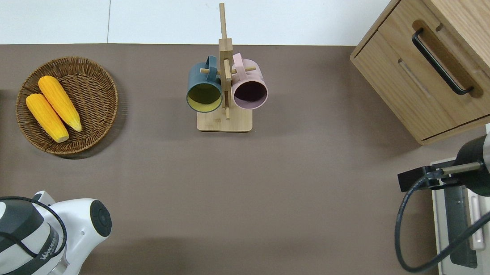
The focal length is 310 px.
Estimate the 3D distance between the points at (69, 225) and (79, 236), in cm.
2.9
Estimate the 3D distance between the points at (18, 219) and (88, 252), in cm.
13.4
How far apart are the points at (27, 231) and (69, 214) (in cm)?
9.6
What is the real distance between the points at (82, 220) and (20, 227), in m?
0.106
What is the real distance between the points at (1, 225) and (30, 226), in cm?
3.4
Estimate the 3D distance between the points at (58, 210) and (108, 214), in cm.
8.2
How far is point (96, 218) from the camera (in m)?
0.535
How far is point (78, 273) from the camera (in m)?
0.519
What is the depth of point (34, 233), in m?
0.443
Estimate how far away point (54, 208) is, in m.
0.545
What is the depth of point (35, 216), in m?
0.450
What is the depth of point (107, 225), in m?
0.562
